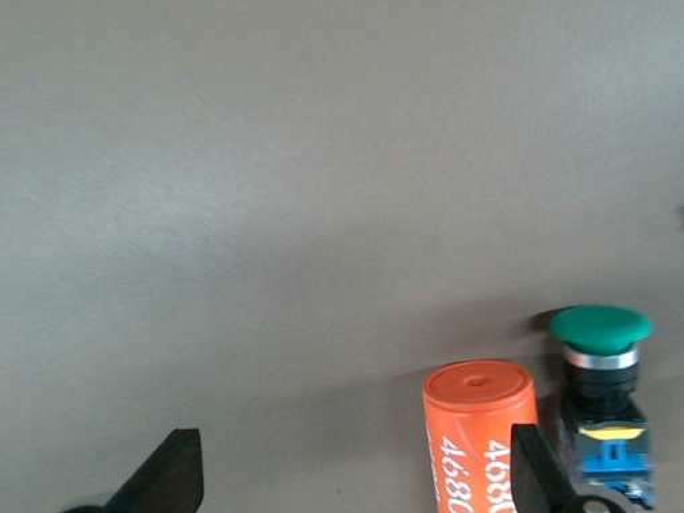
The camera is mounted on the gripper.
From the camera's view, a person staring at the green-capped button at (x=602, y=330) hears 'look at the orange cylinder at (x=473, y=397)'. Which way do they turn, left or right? left
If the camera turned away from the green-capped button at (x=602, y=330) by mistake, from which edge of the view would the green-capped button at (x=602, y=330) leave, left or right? right
